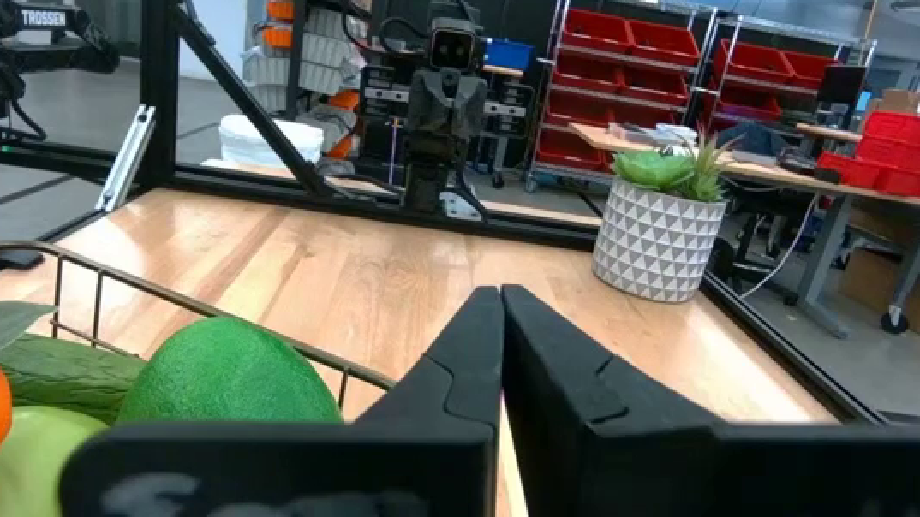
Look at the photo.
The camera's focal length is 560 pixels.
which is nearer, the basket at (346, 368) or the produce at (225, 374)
Should be the produce.
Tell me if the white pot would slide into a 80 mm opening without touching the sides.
No
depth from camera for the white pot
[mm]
It's roughly 619 mm from the lens.
